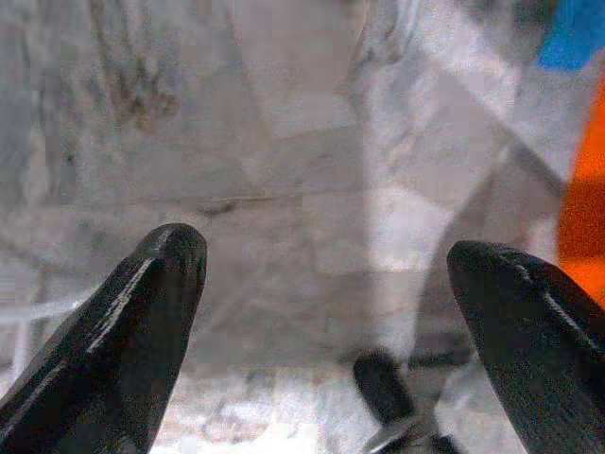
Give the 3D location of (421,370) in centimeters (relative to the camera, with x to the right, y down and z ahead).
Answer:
(19.5, 24.0, 63.4)

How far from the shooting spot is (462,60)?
0.725 meters

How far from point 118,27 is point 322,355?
84.7 cm

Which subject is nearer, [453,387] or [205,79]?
[453,387]

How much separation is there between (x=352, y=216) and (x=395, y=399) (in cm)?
31.4

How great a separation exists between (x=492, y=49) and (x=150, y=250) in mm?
825

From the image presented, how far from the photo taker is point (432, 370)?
63.1 centimetres

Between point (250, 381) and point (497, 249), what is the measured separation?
26.01 inches

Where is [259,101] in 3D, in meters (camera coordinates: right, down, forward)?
(-0.092, -0.257, 0.787)

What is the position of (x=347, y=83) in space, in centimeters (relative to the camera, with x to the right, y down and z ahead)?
(8.6, -28.3, 75.7)

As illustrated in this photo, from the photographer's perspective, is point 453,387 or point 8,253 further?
point 8,253

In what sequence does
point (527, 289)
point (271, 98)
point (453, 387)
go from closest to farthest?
point (527, 289) → point (453, 387) → point (271, 98)

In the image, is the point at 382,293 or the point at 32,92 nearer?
the point at 382,293

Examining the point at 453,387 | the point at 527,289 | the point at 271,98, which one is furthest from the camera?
the point at 271,98

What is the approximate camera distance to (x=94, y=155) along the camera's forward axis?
2.717 ft

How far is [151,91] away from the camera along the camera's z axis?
830mm

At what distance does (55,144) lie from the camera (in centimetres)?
84.7

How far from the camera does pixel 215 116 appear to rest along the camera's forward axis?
0.798 metres

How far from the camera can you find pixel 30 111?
2.860ft

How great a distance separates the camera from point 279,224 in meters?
0.722

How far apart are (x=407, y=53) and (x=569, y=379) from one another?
0.790 m

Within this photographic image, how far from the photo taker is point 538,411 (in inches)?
2.77
